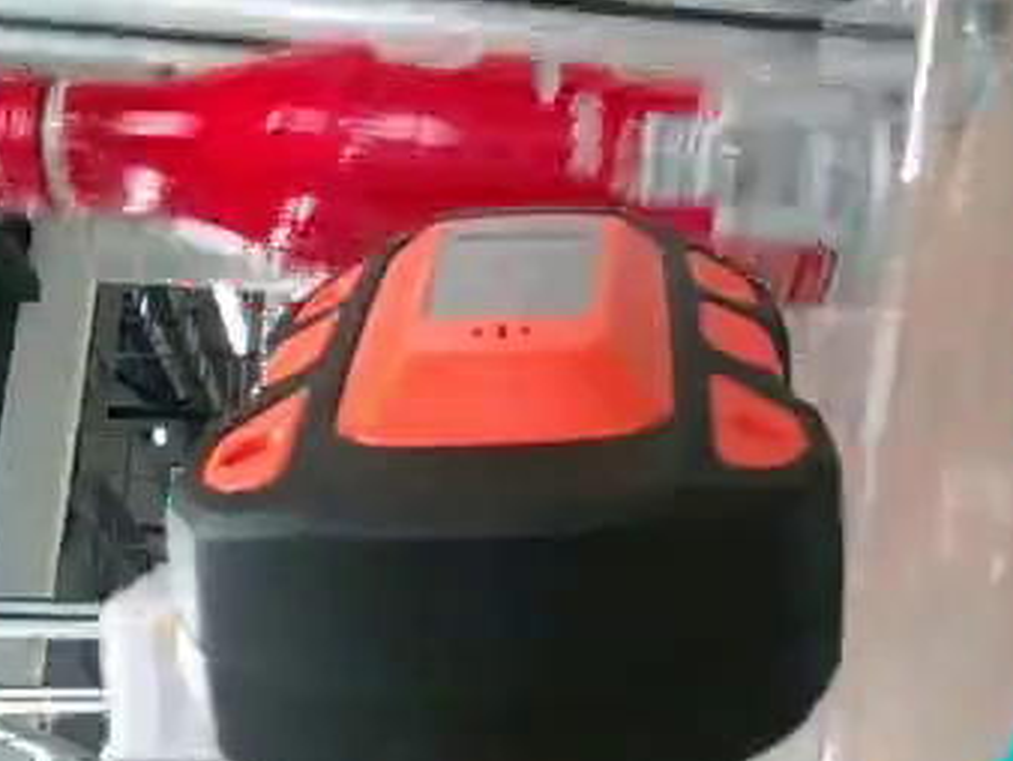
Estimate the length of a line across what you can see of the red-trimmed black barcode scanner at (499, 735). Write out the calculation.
Physical span ≈ 4.3 cm
Edge pixels: (220, 735), (780, 735)
Apparent span = 780 - 220 = 560 px
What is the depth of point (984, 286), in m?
0.527
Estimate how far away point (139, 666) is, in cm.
24.3
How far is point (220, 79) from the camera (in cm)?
23.4
